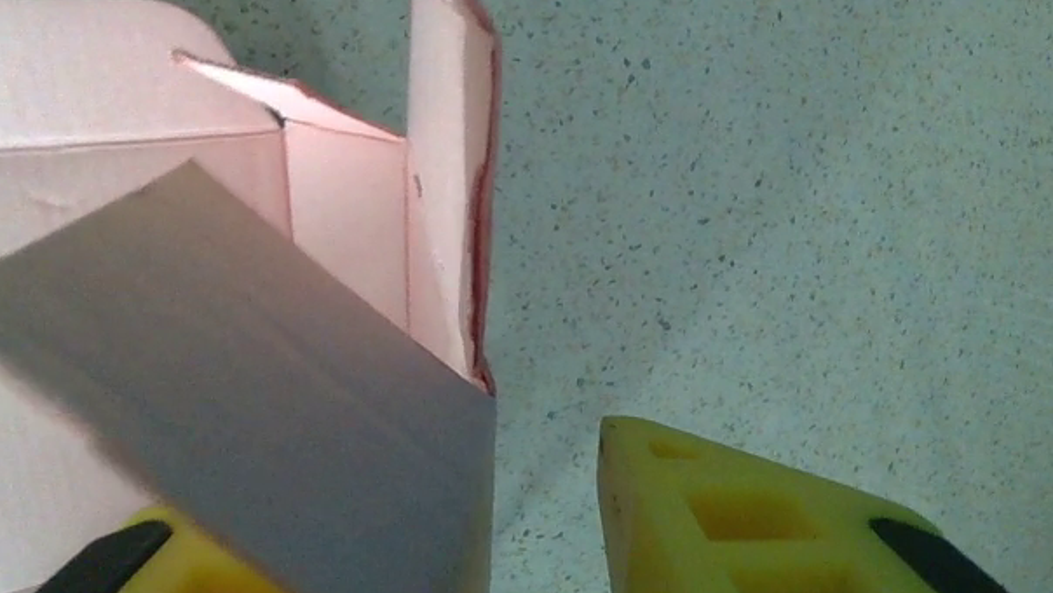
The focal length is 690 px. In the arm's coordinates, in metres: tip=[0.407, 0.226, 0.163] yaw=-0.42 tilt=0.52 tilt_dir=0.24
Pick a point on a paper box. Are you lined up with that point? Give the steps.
Paper box: pixel (318, 185)
Going straight down, the gripper lands at: (326, 243)
Offset right in the image ≈ -0.006 m
Offset up in the image ≈ 0.024 m
Image right, in the arm's axes = (cos(yaw), sin(yaw)) = (cos(-0.42), sin(-0.42)) = (0.913, -0.408)
Image up, in the arm's axes = (-sin(yaw), cos(yaw)) = (0.408, 0.913)
Move = offset right × image right + offset up × image up = -0.006 × (0.913, -0.408) + 0.024 × (0.408, 0.913) = (0.004, 0.024) m
New position = tip + move = (0.407, 0.226) + (0.004, 0.024) = (0.411, 0.250) m
Distance to move = √(0.004² + 0.024²) = 0.024 m
Lined up (within 0.02 m)? 0.024 ≥ 0.02, so no
